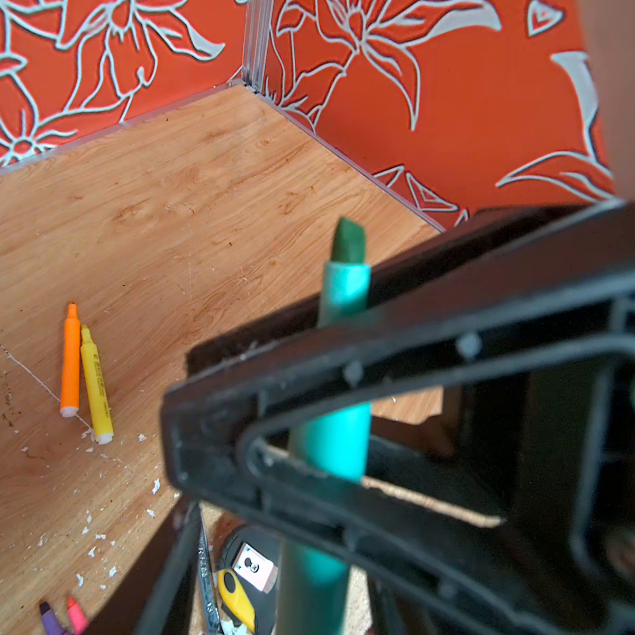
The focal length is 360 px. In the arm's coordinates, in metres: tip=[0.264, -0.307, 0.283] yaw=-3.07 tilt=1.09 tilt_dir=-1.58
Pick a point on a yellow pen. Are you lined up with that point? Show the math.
Yellow pen: pixel (90, 353)
Going straight down, the gripper lands at: (274, 511)
Offset right in the picture ≈ -0.150 m
Offset up in the picture ≈ 0.163 m
Picture right, in the arm's axes = (cos(yaw), sin(yaw)) = (cos(-3.07), sin(-3.07)) = (-0.997, -0.072)
Picture up, in the arm's axes = (-sin(yaw), cos(yaw)) = (0.072, -0.997)
Move = offset right × picture right + offset up × picture up = -0.150 × (-0.997, -0.072) + 0.163 × (0.072, -0.997) = (0.161, -0.152) m
Goal = tip + move = (0.264, -0.307) + (0.161, -0.152) = (0.425, -0.459) m
Length of the move = √(0.161² + (-0.152)²) = 0.221 m
Lined up (within 0.02 m)? 0.221 ≥ 0.02, so no
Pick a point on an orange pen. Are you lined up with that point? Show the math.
Orange pen: pixel (72, 327)
Going straight down, the gripper lands at: (274, 511)
Offset right in the picture ≈ -0.175 m
Offset up in the picture ≈ 0.190 m
Picture right, in the arm's axes = (cos(yaw), sin(yaw)) = (cos(-3.07), sin(-3.07)) = (-0.997, -0.072)
Picture up, in the arm's axes = (-sin(yaw), cos(yaw)) = (0.072, -0.997)
Move = offset right × picture right + offset up × picture up = -0.175 × (-0.997, -0.072) + 0.190 × (0.072, -0.997) = (0.188, -0.177) m
Goal = tip + move = (0.264, -0.307) + (0.188, -0.177) = (0.452, -0.484) m
Length of the move = √(0.188² + (-0.177)²) = 0.258 m
Lined up (within 0.02 m)? 0.258 ≥ 0.02, so no
